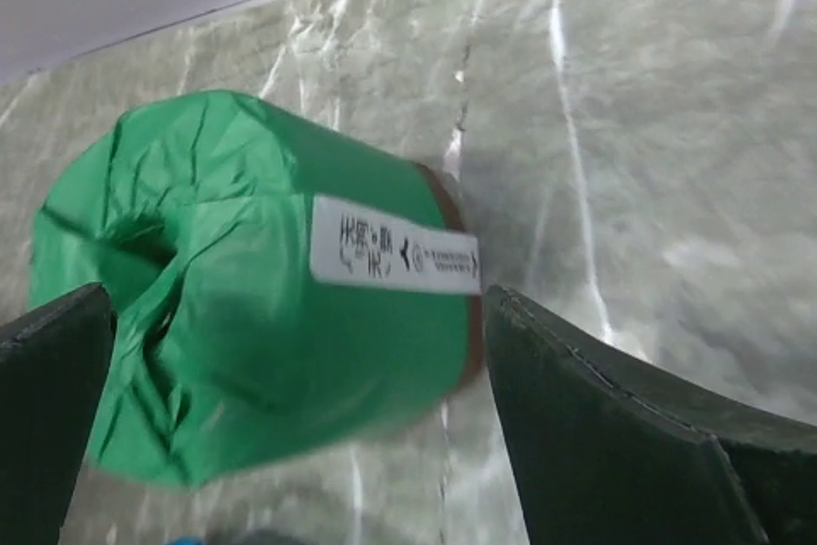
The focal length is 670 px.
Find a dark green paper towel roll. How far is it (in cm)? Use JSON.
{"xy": [289, 274], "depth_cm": 15.3}
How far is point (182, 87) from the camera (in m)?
0.362
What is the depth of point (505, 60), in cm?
25.1
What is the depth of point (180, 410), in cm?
16.1
